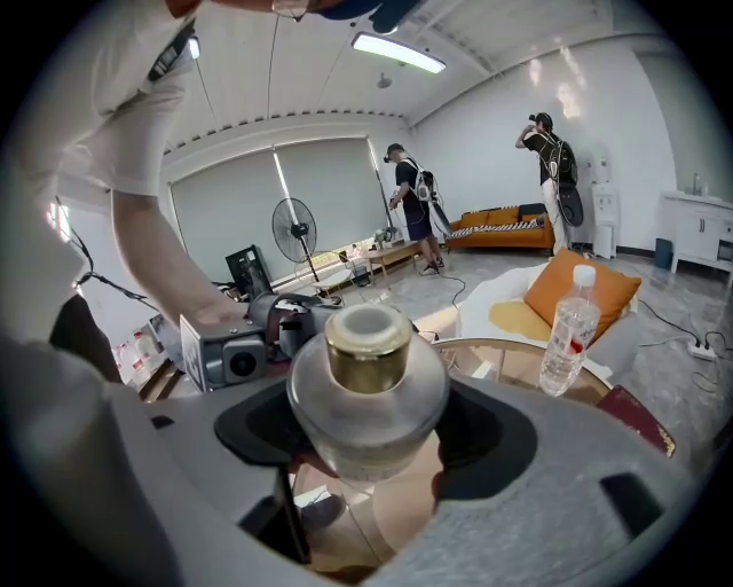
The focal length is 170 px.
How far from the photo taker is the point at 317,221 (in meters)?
2.776

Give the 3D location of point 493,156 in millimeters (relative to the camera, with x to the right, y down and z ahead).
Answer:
(2019, -2159, 1993)

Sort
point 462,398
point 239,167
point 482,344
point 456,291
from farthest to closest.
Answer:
point 239,167, point 456,291, point 482,344, point 462,398

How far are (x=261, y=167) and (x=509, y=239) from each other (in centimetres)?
384.9

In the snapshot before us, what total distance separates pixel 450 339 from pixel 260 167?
10.969 ft

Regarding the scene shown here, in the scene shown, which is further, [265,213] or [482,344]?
[265,213]

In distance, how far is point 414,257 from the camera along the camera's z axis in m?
3.117

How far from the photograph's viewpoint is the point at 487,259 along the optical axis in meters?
2.164

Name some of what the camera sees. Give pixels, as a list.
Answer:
- clear water bottle (570,326)
- container (368,394)

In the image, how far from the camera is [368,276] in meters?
3.083

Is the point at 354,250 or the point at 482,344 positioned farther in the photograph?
the point at 354,250

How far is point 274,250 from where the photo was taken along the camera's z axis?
2.552 meters

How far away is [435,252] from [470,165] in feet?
6.228

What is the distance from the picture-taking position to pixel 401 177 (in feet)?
5.965

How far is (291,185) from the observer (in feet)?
8.040

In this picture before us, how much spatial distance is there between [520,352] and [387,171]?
12.161 ft

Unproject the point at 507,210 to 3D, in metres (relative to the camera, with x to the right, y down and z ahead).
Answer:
(2.207, -1.261, 2.133)

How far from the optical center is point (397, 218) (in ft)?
11.187
